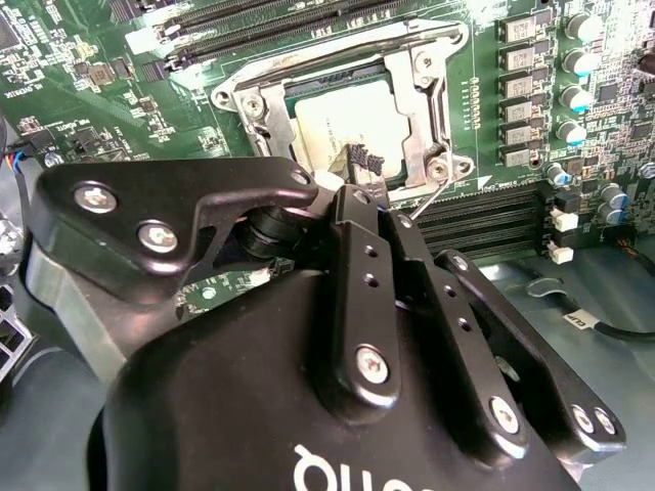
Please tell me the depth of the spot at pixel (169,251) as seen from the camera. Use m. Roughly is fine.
0.07 metres.

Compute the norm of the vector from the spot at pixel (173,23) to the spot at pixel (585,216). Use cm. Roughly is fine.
21 centimetres.

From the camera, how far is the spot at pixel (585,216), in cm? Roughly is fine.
20 centimetres.

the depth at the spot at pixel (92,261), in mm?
68 millimetres.

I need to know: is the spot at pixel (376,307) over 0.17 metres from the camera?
No.

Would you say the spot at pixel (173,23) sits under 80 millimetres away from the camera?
No.

